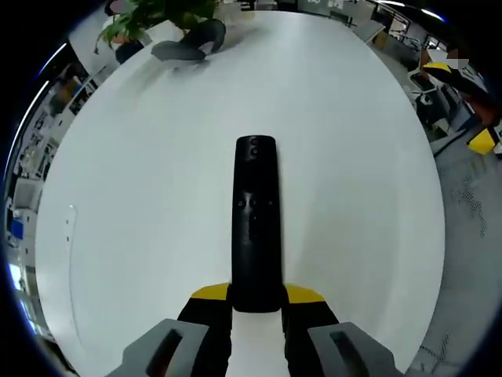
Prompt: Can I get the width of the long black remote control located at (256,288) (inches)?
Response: It measures about 1.4 inches.

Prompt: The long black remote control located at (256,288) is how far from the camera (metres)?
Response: That's 0.102 metres.

